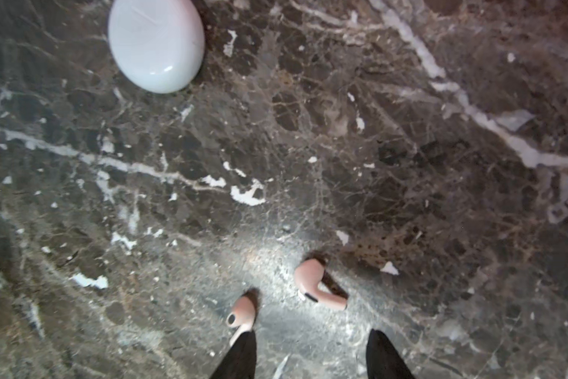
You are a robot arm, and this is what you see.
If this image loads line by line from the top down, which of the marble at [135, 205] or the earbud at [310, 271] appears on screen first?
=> the marble
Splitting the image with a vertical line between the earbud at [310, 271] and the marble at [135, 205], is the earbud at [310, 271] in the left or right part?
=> right
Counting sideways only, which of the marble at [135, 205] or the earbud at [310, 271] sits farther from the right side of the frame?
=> the marble
